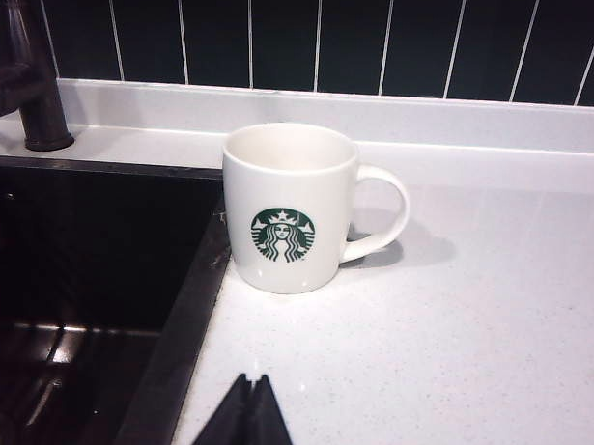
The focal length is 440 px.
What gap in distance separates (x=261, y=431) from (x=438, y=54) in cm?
51.4

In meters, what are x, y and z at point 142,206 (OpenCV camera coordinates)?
(-0.155, -0.016, 0.442)

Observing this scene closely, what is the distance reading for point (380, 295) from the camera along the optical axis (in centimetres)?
29.5

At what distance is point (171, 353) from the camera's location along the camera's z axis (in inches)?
9.36

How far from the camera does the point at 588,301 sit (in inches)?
11.74

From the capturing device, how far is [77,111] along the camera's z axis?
54.6 centimetres

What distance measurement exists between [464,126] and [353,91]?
0.460 feet

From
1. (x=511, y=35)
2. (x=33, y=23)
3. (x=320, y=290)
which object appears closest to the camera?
(x=320, y=290)

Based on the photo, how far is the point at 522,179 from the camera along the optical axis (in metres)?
0.471

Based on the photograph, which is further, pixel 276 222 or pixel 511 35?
pixel 511 35

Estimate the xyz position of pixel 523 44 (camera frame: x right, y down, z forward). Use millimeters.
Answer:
(256, -201, 497)

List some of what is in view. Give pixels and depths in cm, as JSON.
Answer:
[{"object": "faucet", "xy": [28, 78], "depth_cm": 43.8}, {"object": "mug", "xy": [291, 208], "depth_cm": 25.4}]

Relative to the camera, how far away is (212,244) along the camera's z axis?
1.090ft

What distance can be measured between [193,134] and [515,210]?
0.372m

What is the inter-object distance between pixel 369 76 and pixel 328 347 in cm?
37.0

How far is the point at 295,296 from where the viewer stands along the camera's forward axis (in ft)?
0.954

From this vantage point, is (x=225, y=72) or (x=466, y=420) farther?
(x=225, y=72)

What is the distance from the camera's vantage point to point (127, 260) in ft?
1.546
